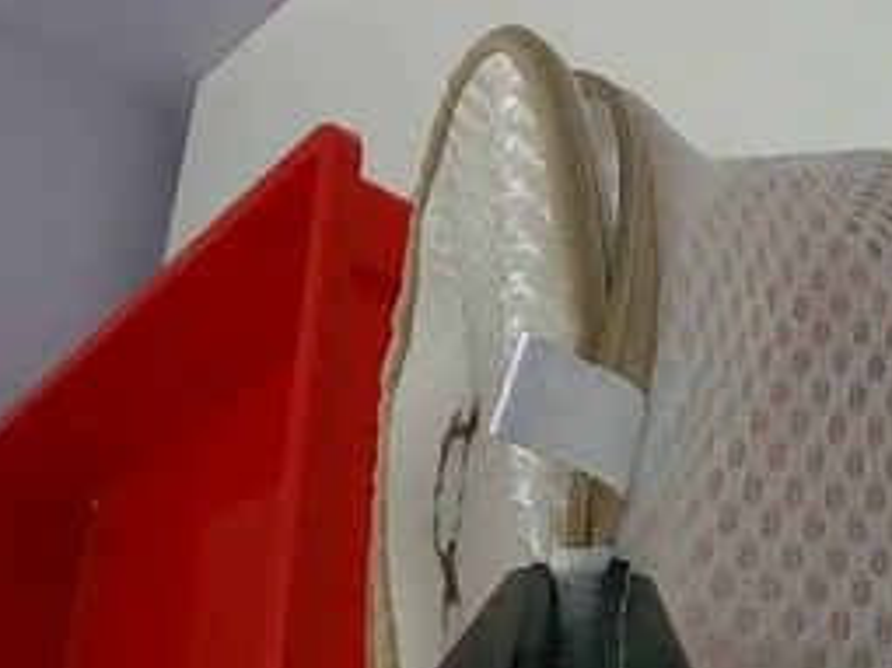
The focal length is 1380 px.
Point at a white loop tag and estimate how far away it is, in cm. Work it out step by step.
Position in the image: (575, 410)
Edges: (503, 380), (637, 441)
Size in the image = √((637 - 503)² + (441 - 380)²) = 147 px
Physical size ≈ 1.6 cm
Distance from the camera = focal length × physical size / size in the image = 1380 × 1.6 / 147 = 15.0 cm
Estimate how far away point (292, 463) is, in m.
0.459
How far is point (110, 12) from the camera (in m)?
0.850
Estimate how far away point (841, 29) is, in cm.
42.2
